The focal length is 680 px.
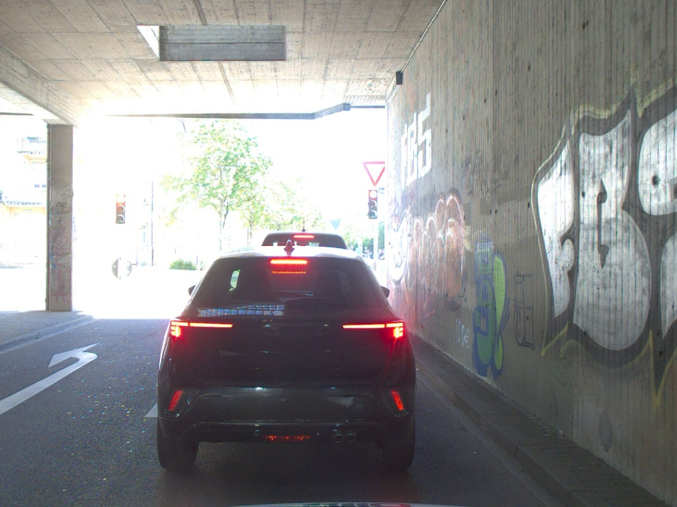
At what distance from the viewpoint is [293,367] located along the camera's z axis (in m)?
4.26

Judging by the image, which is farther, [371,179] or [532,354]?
[371,179]

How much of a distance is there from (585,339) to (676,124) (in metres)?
1.82

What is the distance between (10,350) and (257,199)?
51.4 meters

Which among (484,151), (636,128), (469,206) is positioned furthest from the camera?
(469,206)

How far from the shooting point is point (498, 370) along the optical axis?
736 cm

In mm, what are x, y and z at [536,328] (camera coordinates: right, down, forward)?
(1807, 652, 6290)

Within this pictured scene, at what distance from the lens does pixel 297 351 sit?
434 centimetres

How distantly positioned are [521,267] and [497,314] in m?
0.91

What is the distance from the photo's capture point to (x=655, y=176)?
4.31 metres

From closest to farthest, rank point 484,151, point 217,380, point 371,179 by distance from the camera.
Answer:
point 217,380
point 484,151
point 371,179

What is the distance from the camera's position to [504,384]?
7.25 m

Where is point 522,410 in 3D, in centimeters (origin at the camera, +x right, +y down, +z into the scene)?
(169, 137, 634)

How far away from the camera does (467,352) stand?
8731mm

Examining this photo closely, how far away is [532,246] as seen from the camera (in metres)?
6.44

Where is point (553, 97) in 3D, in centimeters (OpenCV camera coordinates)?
(184, -128, 591)

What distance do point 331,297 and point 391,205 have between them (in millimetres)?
11051

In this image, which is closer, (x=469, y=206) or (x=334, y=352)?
(x=334, y=352)

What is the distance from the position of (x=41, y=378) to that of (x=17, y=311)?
30.0 ft

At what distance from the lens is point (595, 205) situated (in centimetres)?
509

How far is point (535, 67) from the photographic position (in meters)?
6.34

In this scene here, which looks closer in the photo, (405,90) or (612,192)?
(612,192)

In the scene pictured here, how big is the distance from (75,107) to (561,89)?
40.8 feet
